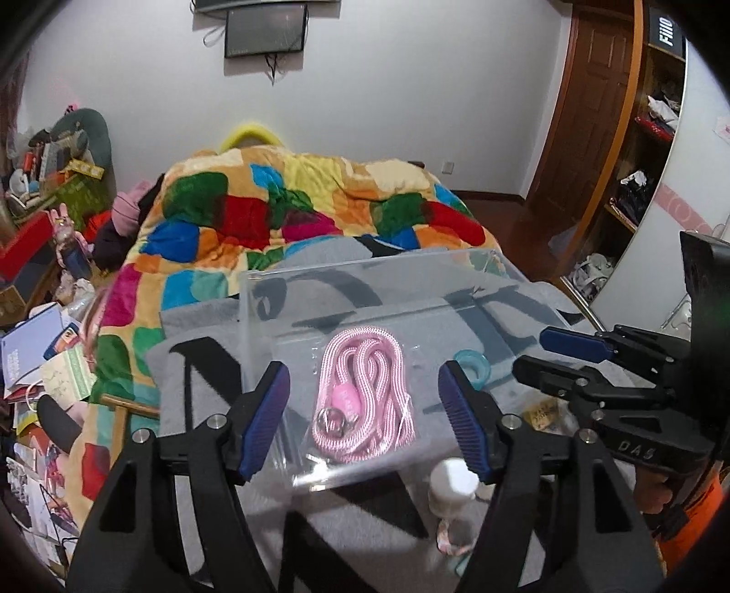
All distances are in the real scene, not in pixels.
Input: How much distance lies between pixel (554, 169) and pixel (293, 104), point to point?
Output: 6.4 ft
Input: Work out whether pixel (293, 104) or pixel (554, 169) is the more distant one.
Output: Pixel (554, 169)
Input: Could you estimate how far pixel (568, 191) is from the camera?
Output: 5.3 ft
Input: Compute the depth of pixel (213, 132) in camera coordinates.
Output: 3.9 ft
